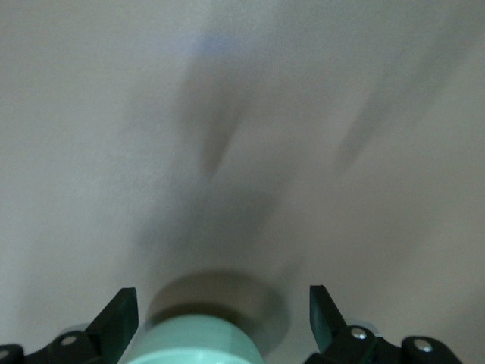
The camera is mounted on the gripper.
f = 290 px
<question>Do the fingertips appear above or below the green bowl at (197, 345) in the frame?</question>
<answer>above</answer>
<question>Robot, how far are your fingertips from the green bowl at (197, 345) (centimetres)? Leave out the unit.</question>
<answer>9.0</answer>
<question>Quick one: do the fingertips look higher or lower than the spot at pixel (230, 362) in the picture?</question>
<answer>higher</answer>
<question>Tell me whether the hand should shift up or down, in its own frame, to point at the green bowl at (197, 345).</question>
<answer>down</answer>
